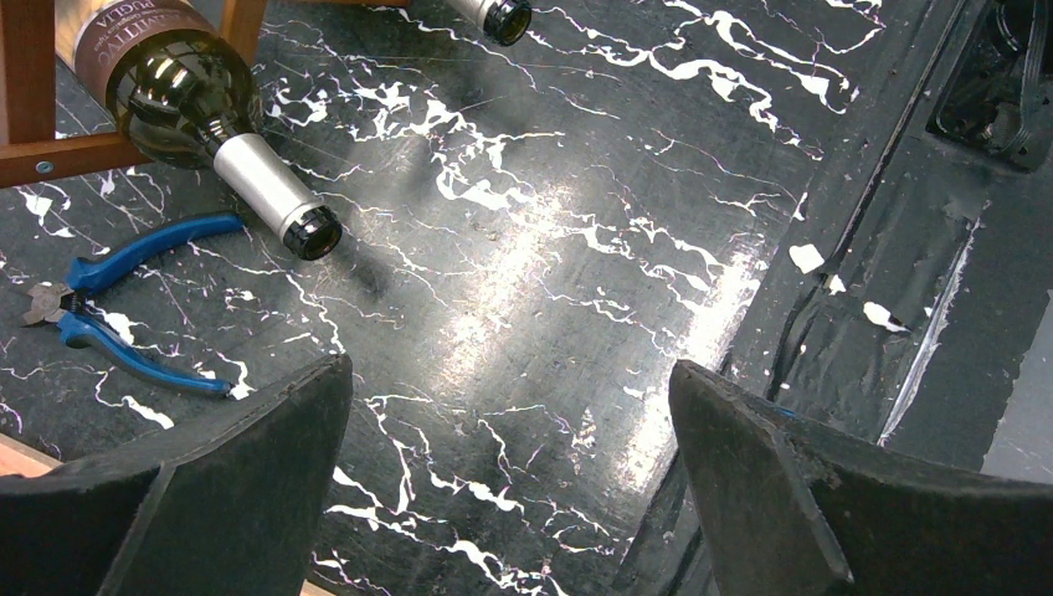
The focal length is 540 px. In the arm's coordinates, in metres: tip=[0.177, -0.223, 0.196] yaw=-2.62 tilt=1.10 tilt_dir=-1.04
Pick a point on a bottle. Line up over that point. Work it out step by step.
Bottle: pixel (163, 73)
Where the gripper would land: (519, 397)
Offset right in the picture ≈ -0.174 m
Offset up in the picture ≈ 0.153 m
Picture right, in the arm's axes = (cos(yaw), sin(yaw)) = (cos(-2.62), sin(-2.62)) = (-0.867, -0.498)
Picture up, in the arm's axes = (-sin(yaw), cos(yaw)) = (0.498, -0.867)
Move = offset right * picture right + offset up * picture up = -0.174 * (-0.867, -0.498) + 0.153 * (0.498, -0.867) = (0.227, -0.046) m
New position = tip + move = (0.177, -0.223) + (0.227, -0.046) = (0.404, -0.269) m
Distance to move = sqrt(0.227^2 + (-0.046)^2) = 0.232 m
Lined up before moving (within 0.02 m)? 0.232 >= 0.02, so no
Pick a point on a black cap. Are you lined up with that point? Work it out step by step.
Black cap: pixel (312, 235)
Where the gripper would land: (519, 397)
Offset right in the picture ≈ -0.099 m
Offset up in the picture ≈ 0.074 m
Picture right, in the arm's axes = (cos(yaw), sin(yaw)) = (cos(-2.62), sin(-2.62)) = (-0.867, -0.498)
Picture up, in the arm's axes = (-sin(yaw), cos(yaw)) = (0.498, -0.867)
Move = offset right * picture right + offset up * picture up = -0.099 * (-0.867, -0.498) + 0.074 * (0.498, -0.867) = (0.123, -0.015) m
New position = tip + move = (0.177, -0.223) + (0.123, -0.015) = (0.300, -0.238) m
Distance to move = sqrt(0.123^2 + (-0.015)^2) = 0.124 m
Lined up (within 0.02 m)? 0.124 >= 0.02, so no
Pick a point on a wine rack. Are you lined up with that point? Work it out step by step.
Wine rack: pixel (41, 158)
Where the gripper would land: (519, 397)
Offset right in the picture ≈ -0.244 m
Offset up in the picture ≈ 0.117 m
Picture right, in the arm's axes = (cos(yaw), sin(yaw)) = (cos(-2.62), sin(-2.62)) = (-0.867, -0.498)
Picture up, in the arm's axes = (-sin(yaw), cos(yaw)) = (0.498, -0.867)
Move = offset right * picture right + offset up * picture up = -0.244 * (-0.867, -0.498) + 0.117 * (0.498, -0.867) = (0.270, 0.020) m
New position = tip + move = (0.177, -0.223) + (0.270, 0.020) = (0.447, -0.203) m
Distance to move = sqrt(0.270^2 + 0.020^2) = 0.271 m
Lined up (within 0.02 m)? 0.271 >= 0.02, so no
